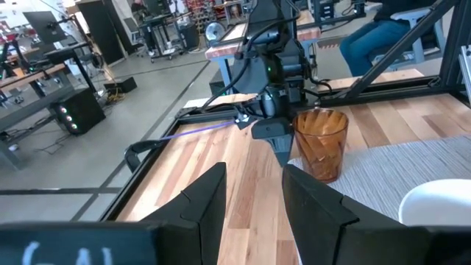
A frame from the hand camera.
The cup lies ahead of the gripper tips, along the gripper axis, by 281 millimeters.
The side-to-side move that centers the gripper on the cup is 131 millimeters to the right.
